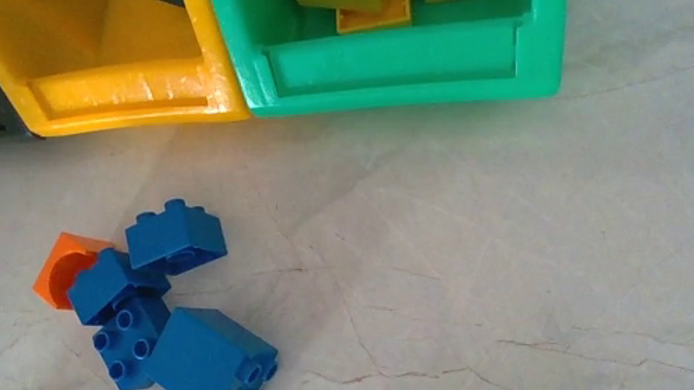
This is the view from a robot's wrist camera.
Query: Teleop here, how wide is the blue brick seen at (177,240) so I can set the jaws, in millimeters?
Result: 43
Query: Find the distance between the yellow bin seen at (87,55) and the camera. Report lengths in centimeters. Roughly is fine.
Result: 29
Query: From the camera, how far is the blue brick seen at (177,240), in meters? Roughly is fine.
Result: 0.23
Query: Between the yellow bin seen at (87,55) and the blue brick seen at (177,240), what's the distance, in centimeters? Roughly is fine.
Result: 13
